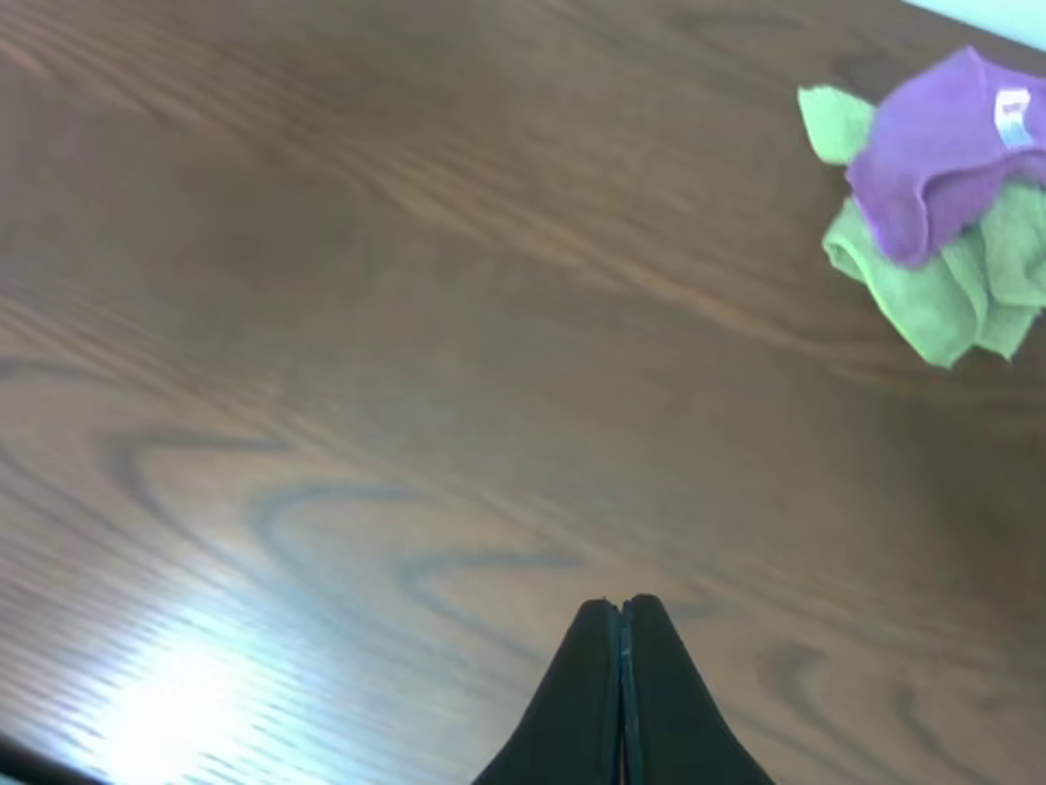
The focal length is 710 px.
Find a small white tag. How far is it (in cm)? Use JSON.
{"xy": [1012, 99], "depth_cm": 44.9}
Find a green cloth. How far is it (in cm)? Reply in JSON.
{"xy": [1020, 264], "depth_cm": 48.5}
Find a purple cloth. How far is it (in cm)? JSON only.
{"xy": [962, 138], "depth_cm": 46.2}
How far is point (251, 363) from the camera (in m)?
0.455
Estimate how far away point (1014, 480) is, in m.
0.477
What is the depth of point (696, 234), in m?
0.512
